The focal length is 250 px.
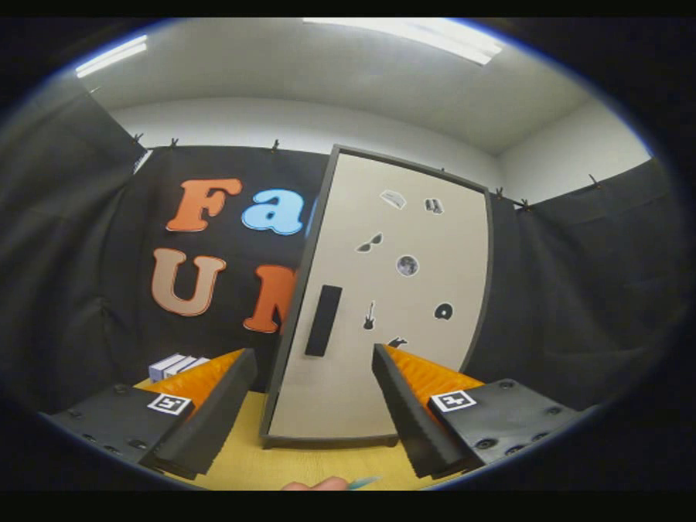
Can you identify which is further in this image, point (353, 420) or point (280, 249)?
point (280, 249)

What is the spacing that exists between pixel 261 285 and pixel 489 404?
95.6 centimetres

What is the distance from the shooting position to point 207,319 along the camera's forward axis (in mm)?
866

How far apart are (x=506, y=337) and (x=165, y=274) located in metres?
1.614

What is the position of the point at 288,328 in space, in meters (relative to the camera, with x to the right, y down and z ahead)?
(-0.116, 0.155, 0.481)

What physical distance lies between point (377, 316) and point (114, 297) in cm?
115.4

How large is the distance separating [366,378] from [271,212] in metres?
0.820

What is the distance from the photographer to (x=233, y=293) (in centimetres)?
90.8

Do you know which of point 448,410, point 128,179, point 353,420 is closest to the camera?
point 448,410

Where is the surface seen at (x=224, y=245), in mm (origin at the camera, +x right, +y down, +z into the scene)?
(-496, -74, 939)

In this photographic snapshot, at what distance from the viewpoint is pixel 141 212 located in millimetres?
890

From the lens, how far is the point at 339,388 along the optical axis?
49.8 cm

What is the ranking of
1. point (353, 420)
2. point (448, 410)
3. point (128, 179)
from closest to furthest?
1. point (448, 410)
2. point (353, 420)
3. point (128, 179)

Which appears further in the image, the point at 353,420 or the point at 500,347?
the point at 500,347

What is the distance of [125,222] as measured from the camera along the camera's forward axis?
85.4 centimetres

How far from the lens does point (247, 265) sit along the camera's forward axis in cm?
94.1

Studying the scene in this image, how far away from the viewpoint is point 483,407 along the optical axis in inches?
2.76

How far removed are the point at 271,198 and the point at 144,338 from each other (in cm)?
92.7

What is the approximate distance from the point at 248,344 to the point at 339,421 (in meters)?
0.546

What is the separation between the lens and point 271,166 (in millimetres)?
1070

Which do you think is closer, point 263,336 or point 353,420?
point 353,420

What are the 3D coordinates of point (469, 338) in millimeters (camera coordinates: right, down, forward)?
(316, 220, 566)

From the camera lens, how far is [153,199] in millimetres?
926
